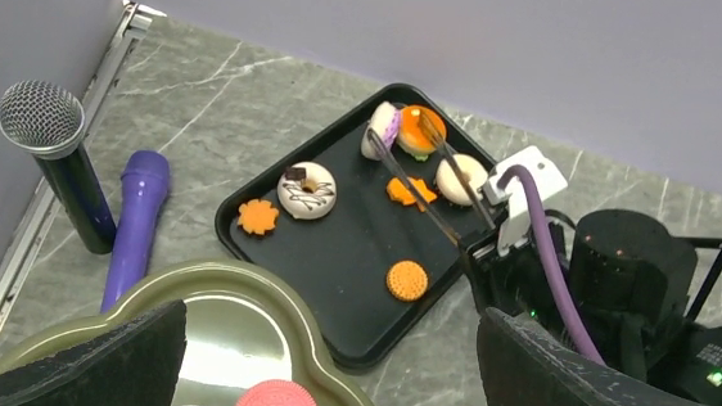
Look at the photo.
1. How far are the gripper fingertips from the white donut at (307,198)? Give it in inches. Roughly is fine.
approx. 17in
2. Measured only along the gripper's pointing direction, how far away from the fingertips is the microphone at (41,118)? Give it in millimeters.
approx. 196mm
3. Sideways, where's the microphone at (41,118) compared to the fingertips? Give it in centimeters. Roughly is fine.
20cm left
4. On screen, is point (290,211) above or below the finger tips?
above
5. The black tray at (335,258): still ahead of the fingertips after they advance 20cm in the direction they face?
yes
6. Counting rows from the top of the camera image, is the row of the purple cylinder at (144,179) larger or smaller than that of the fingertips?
smaller
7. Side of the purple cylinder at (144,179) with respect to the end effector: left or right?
left
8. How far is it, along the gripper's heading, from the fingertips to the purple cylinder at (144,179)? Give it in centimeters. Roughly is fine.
approx. 31cm
